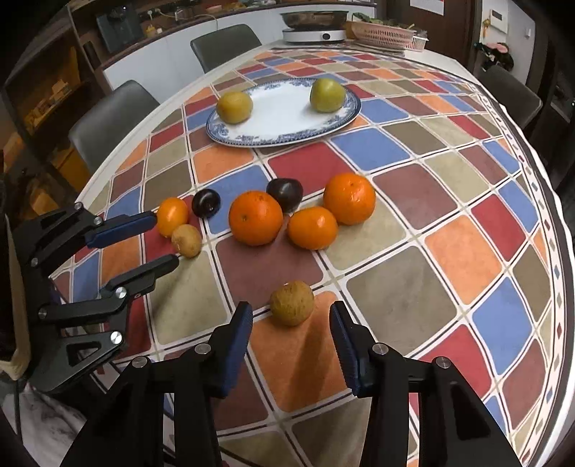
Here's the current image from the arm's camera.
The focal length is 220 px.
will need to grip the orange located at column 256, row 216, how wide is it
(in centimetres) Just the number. 3.9
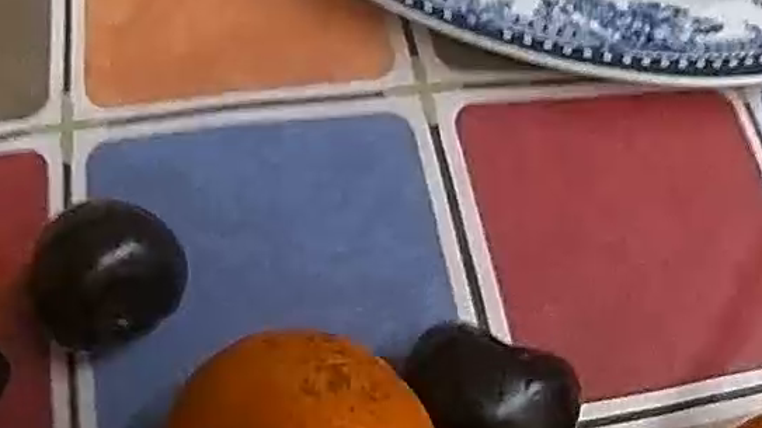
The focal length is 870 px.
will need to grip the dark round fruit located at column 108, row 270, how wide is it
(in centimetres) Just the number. 2.8
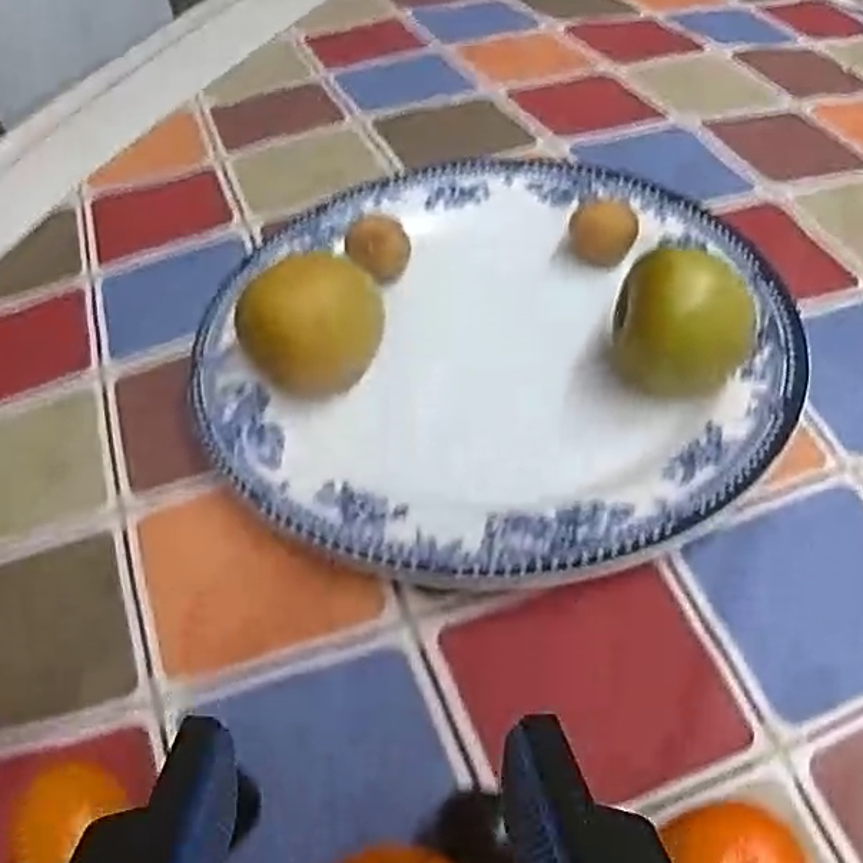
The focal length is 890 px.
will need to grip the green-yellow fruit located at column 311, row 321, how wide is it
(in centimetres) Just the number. 4.8
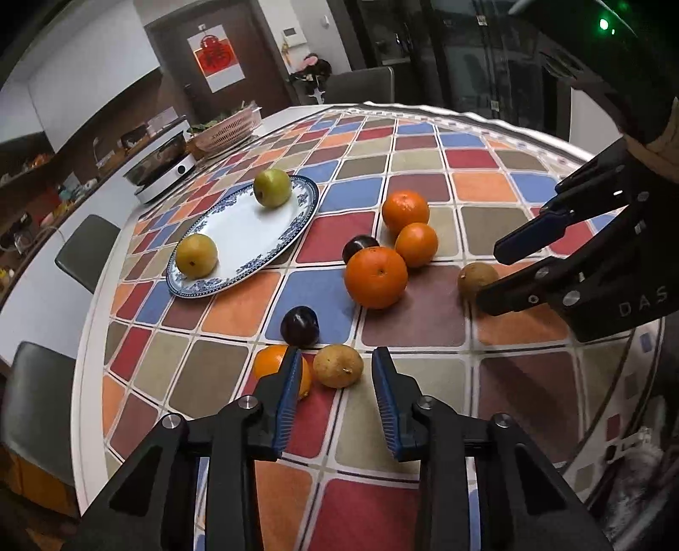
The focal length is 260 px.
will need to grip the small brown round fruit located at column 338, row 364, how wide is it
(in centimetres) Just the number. 2.8
